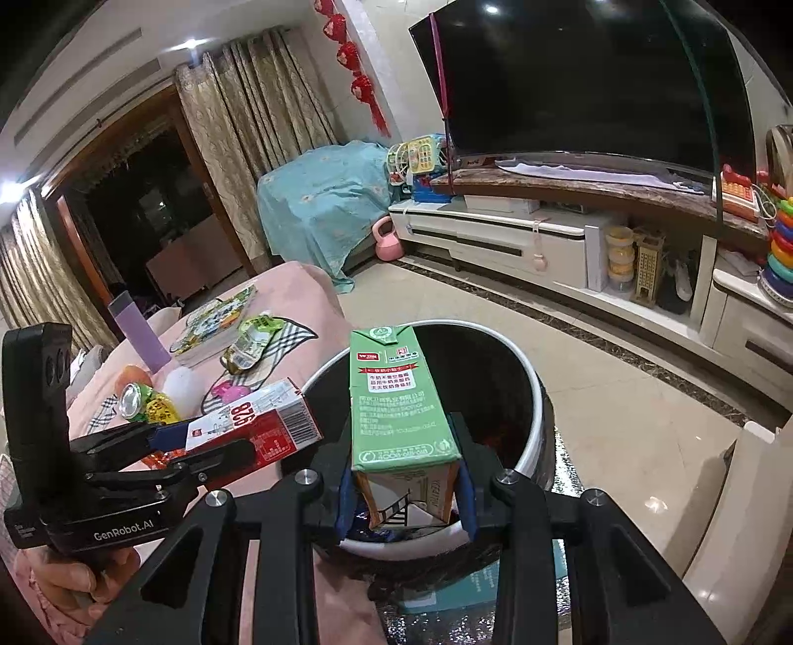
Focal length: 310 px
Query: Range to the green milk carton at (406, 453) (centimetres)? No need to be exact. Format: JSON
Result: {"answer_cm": 9}
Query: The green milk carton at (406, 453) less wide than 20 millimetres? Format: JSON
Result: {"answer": false}
